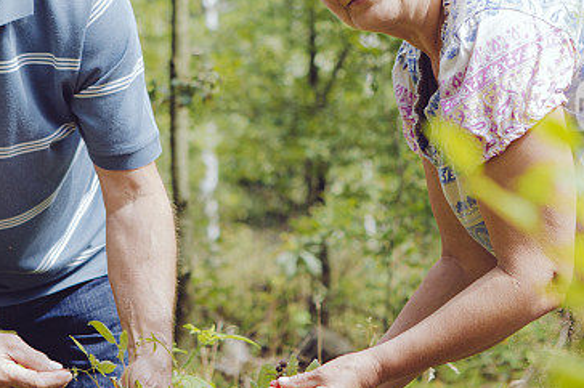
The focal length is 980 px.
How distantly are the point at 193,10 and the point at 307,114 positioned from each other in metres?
4.28

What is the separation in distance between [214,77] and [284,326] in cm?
159

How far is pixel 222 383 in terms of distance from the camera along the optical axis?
12.7 feet

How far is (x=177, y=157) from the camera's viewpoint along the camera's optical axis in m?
4.56

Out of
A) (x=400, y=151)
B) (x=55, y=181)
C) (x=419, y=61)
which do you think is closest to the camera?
(x=419, y=61)

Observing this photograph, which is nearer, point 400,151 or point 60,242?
point 60,242

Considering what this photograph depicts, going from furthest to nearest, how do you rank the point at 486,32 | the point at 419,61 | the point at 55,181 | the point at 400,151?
the point at 400,151 → the point at 55,181 → the point at 419,61 → the point at 486,32

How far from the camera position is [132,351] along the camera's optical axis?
194 centimetres

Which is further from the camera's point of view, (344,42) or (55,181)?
(344,42)

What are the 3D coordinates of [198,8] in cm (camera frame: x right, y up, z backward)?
(-104, 206, -1070)

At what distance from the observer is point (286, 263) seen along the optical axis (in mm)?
4682

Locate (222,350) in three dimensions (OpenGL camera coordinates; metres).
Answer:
(-0.36, -0.80, -5.11)

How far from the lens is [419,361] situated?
5.25ft

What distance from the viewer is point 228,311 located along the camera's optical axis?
224 inches

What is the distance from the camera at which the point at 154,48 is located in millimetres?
9947

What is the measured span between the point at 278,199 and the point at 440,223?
613 centimetres

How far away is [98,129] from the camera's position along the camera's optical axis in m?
2.12

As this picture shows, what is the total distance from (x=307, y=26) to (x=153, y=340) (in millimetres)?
4991

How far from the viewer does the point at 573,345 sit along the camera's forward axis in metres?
2.47

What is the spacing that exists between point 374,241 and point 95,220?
310 centimetres

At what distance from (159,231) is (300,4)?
4577 millimetres

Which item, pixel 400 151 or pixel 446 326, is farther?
pixel 400 151

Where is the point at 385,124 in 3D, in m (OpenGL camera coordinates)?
(0.57, 0.43, -5.92)
